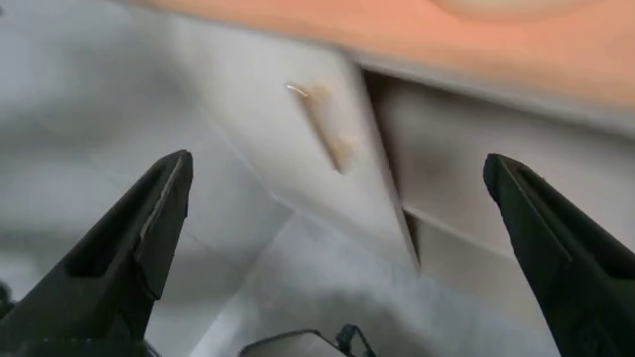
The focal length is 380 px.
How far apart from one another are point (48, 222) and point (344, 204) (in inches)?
19.37

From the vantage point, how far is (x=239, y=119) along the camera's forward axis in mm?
614

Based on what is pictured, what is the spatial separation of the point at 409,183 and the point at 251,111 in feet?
0.93

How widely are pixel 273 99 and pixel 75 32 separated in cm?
32.1

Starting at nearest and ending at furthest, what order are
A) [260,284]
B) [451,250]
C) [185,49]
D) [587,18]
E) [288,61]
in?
[587,18] < [288,61] < [185,49] < [451,250] < [260,284]

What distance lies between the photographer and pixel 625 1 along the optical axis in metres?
0.24

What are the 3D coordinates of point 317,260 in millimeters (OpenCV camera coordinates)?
(1, 224, 1048)

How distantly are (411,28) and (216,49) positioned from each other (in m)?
0.25

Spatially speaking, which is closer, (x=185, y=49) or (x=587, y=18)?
(x=587, y=18)

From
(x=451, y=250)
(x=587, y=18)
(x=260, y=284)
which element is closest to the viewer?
(x=587, y=18)

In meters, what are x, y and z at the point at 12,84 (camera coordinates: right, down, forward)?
(-0.414, -0.128, 0.513)

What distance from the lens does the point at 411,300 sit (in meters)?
0.91

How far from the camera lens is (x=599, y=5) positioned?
0.25 metres

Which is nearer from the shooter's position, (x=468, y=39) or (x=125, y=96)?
(x=468, y=39)

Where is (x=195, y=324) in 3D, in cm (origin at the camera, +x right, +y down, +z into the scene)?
(-31.7, 38.0, 99.7)

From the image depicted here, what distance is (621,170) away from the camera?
0.54 meters

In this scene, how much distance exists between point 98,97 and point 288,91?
0.36 metres

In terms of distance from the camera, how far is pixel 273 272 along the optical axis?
1.09 meters

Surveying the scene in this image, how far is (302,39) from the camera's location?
326 mm

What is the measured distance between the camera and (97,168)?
0.64 m

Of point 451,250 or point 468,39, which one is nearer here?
point 468,39

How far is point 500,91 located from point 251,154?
58.1 centimetres

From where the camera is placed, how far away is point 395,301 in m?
0.92
